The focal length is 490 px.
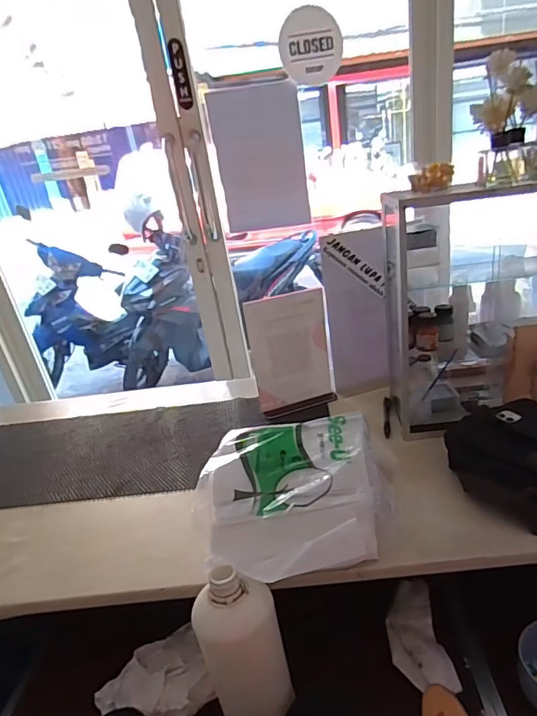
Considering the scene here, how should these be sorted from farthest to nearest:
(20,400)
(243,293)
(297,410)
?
(243,293)
(20,400)
(297,410)

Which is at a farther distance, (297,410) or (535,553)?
(297,410)

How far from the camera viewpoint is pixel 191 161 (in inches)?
64.00

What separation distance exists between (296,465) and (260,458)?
0.049 m

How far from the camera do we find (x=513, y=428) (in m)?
0.611

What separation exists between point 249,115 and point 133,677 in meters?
1.533

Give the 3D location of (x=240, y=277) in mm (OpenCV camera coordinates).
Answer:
(-127, -382, 2515)

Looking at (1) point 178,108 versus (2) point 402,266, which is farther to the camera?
(1) point 178,108

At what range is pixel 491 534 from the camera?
1.754 feet

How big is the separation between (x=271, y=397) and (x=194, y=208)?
990 millimetres

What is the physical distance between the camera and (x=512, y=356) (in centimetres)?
69.4

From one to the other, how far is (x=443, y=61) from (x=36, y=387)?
1.738 m

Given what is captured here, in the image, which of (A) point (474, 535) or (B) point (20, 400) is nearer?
(A) point (474, 535)

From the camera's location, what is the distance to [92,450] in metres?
0.886

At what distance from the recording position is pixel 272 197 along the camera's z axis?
5.603 feet

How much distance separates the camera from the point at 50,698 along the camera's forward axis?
0.600m

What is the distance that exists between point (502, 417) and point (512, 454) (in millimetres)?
70

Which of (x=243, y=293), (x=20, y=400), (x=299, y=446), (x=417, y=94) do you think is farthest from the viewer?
(x=243, y=293)

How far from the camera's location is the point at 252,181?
1696mm

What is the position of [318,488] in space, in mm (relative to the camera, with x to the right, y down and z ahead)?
(57, 149, 534)

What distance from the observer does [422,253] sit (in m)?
0.701

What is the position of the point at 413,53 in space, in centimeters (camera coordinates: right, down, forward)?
(42.9, -87.2, 150.5)

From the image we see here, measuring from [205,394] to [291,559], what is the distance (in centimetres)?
62.3
